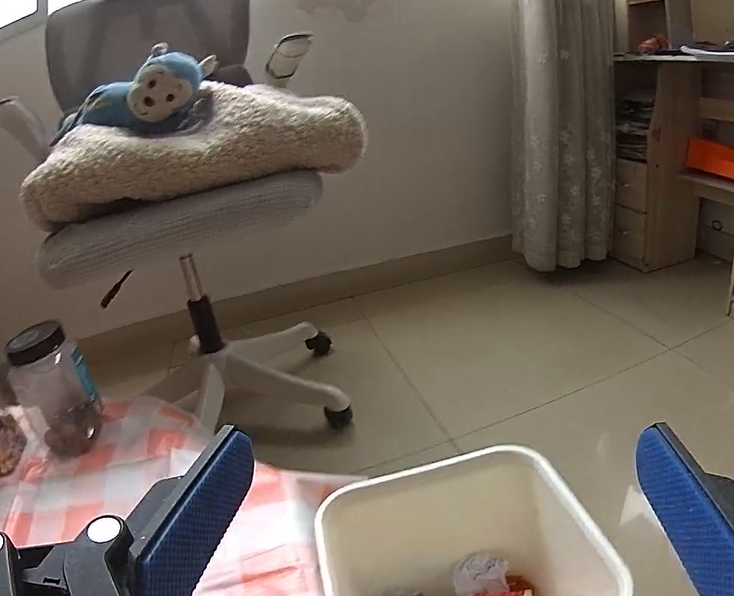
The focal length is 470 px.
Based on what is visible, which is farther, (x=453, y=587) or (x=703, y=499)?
(x=453, y=587)

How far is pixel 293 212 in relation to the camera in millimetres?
698

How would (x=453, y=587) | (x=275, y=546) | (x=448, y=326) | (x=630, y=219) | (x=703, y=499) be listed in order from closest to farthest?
(x=703, y=499), (x=275, y=546), (x=453, y=587), (x=448, y=326), (x=630, y=219)

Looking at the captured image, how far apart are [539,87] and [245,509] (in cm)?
124.5

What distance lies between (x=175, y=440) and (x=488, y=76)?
140.1 centimetres

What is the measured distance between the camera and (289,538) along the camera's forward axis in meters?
0.386

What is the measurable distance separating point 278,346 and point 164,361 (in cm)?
45.3

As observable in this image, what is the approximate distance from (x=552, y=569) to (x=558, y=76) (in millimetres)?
1244

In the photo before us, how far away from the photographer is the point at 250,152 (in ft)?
2.107

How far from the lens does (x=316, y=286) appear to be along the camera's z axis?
1500 mm

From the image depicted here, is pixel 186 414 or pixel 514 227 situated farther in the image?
pixel 514 227

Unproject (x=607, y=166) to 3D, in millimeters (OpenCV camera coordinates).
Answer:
(737, -417, 1294)

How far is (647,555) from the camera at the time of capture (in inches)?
20.67

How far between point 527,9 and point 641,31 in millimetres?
663

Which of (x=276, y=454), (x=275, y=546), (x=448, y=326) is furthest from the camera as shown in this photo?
(x=448, y=326)

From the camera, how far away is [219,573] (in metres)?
0.352

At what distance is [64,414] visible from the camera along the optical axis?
518mm

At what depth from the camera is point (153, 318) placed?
1.391 meters

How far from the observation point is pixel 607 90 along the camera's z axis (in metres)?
1.203

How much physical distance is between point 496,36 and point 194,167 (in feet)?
3.951

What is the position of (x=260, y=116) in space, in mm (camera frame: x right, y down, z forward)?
(-163, -263, 651)

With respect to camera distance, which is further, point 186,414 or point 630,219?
point 630,219

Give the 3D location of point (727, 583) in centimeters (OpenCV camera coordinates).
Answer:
(6.0, 5.1, 5.3)
